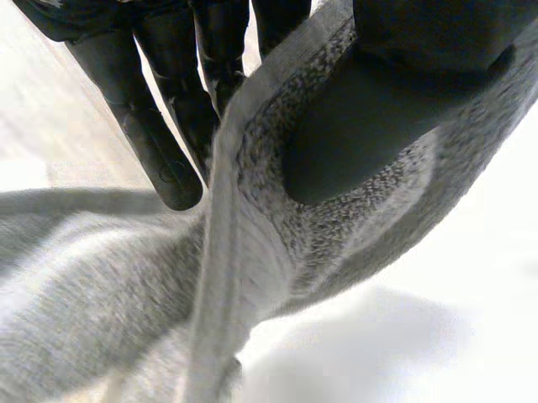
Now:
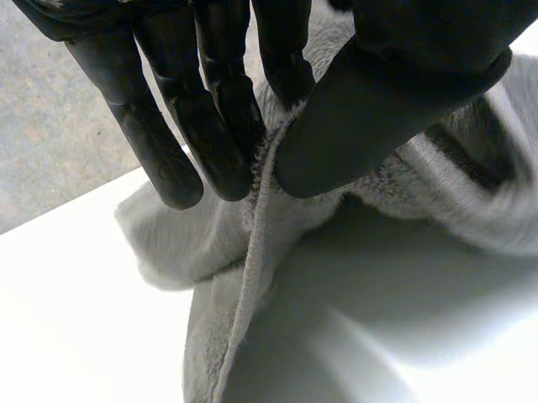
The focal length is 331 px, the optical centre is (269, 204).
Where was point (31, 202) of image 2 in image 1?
out of view
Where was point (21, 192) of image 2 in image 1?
out of view
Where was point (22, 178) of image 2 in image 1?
out of view
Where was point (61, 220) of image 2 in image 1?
out of view
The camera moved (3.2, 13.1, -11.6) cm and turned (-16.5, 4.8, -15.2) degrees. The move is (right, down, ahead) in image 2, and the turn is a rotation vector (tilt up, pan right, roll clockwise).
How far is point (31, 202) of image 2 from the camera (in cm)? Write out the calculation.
Same point in image 1: out of view, so can't triangulate
Depth ≈ 66.3 cm
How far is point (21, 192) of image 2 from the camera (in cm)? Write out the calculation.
Same point in image 1: out of view, so can't triangulate
Depth ≈ 65.0 cm
